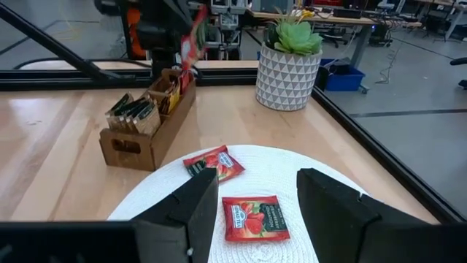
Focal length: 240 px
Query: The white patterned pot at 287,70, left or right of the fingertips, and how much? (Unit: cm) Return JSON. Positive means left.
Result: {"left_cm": -9}
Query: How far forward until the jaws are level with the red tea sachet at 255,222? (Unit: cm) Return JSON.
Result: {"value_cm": 13}
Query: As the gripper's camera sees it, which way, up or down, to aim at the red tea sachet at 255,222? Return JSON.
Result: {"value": "down"}
